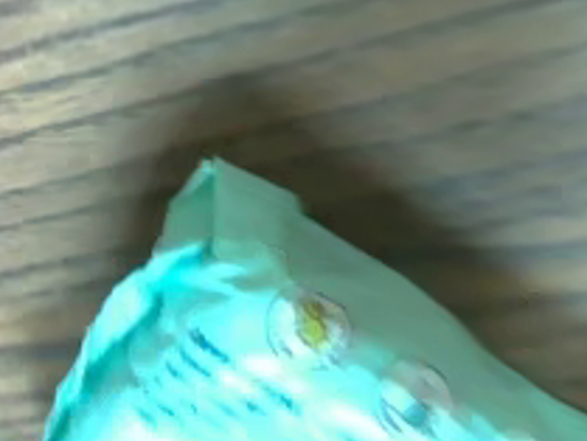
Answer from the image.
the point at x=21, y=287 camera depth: 6.7 inches.
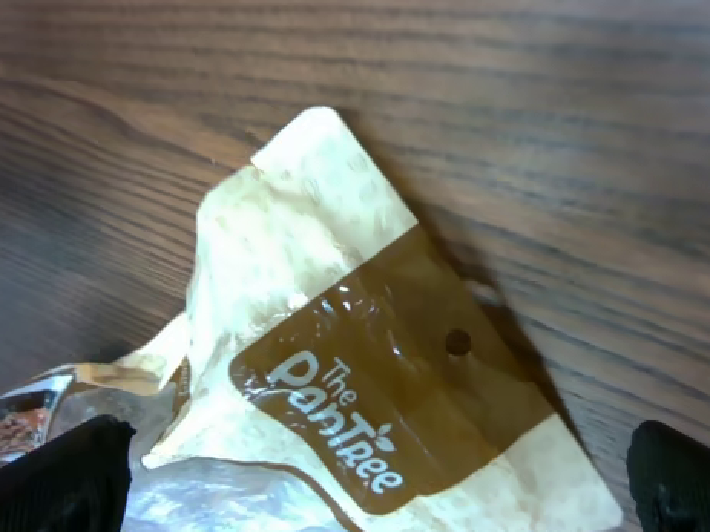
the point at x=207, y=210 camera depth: 5.8 inches.
